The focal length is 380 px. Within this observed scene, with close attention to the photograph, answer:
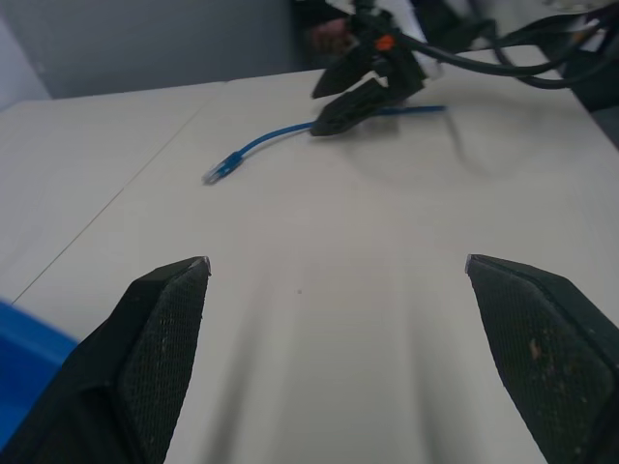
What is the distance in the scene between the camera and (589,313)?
66mm

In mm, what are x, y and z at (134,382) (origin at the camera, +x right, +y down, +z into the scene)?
(-28, 24, 60)

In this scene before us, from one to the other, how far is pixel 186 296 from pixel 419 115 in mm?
324

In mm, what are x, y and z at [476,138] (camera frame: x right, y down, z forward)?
(136, -78, 310)

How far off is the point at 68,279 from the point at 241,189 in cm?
14.3

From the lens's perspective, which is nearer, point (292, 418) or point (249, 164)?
point (292, 418)

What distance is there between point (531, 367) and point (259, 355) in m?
0.15

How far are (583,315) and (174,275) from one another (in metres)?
0.08

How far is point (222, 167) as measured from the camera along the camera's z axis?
0.34m

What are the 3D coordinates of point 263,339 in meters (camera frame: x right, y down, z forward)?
(-0.025, 0.057, 0.203)

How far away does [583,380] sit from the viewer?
60mm

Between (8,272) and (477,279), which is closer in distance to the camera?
(477,279)

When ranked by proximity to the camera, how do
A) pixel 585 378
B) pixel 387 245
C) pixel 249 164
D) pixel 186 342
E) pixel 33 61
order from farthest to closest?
pixel 33 61, pixel 249 164, pixel 387 245, pixel 186 342, pixel 585 378

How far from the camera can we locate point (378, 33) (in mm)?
275

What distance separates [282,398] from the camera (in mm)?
177

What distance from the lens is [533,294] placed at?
0.07 metres

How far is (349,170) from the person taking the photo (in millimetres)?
308

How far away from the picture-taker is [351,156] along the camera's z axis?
1.062 feet

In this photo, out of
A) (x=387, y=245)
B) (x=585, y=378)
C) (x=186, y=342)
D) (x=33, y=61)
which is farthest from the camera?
(x=33, y=61)

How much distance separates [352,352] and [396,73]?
21.1 centimetres

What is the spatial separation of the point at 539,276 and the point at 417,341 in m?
0.12

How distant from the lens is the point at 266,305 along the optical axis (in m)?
0.22

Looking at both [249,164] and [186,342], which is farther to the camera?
[249,164]
